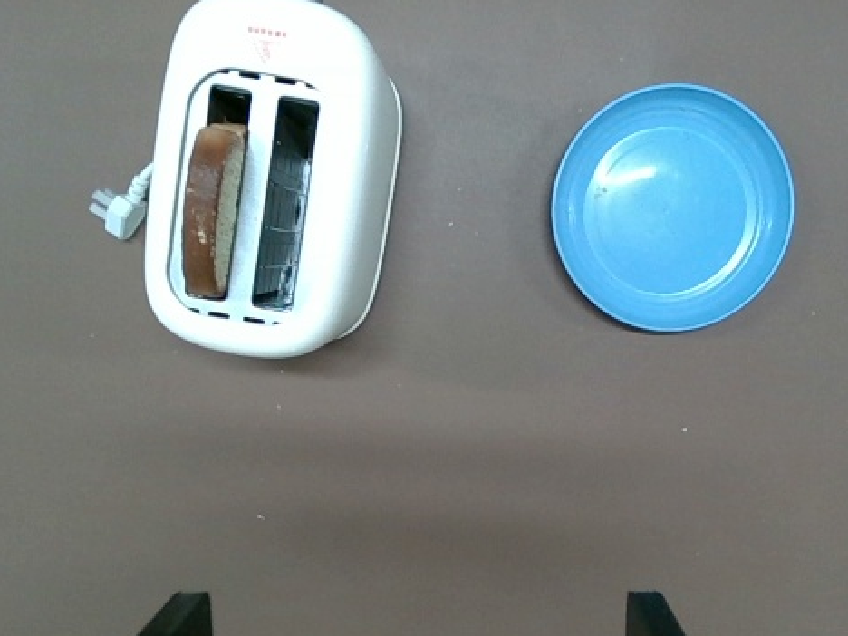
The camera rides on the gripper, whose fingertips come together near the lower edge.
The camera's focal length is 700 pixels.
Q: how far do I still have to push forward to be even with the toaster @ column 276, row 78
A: 279 millimetres.
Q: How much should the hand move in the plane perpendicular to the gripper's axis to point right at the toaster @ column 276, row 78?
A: 106 millimetres to the left, then 198 millimetres up.
